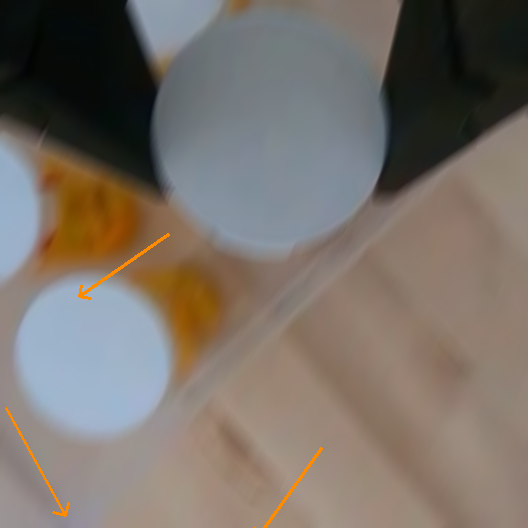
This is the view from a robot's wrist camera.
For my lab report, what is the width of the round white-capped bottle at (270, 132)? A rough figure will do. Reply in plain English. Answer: Close to 45mm.
